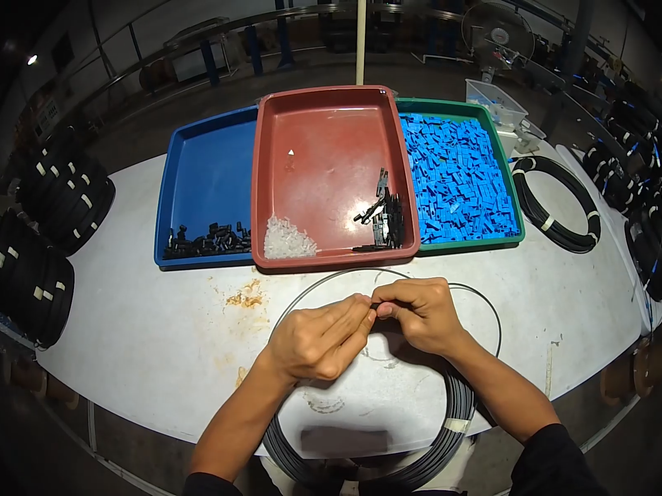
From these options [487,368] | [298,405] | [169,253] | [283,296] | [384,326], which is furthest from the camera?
[169,253]

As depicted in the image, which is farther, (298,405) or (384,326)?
(384,326)

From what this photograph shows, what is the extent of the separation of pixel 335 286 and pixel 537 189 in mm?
565

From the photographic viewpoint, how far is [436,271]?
396mm

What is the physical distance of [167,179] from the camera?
0.451 metres

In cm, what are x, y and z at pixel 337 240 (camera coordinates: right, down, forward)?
(1.2, -1.3, 43.6)

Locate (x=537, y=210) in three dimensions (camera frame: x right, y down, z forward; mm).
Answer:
(431, -81, 400)

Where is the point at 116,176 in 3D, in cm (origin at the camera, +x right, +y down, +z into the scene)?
(-79.1, -25.9, 65.4)

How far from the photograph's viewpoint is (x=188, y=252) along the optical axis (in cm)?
43.5

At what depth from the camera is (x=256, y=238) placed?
395mm

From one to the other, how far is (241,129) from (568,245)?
765mm

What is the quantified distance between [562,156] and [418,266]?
2.497 ft

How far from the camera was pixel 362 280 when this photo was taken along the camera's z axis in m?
0.400

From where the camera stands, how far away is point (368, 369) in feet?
1.058

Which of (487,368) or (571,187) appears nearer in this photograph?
(487,368)

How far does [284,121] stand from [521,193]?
0.541m

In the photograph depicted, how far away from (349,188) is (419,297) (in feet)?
0.857

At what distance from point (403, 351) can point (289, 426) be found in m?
0.195

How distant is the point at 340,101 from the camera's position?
48.0 centimetres

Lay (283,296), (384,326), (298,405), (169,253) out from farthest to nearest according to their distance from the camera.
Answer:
(169,253) > (283,296) > (384,326) > (298,405)

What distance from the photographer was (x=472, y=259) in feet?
1.315

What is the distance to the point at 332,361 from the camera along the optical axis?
21.1 cm
